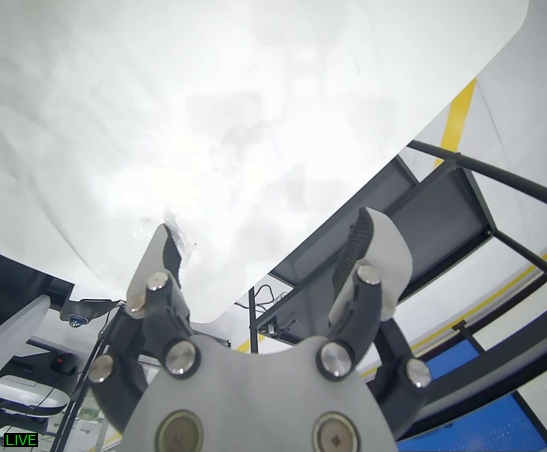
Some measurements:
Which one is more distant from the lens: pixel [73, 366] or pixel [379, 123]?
Pixel [73, 366]

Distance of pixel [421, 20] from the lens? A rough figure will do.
15 cm

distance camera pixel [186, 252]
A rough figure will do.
27 cm

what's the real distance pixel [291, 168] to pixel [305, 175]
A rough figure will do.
2 cm

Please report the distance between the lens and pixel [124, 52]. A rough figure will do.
15 cm

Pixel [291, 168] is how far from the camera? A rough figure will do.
22 cm

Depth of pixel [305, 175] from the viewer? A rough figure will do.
22 cm

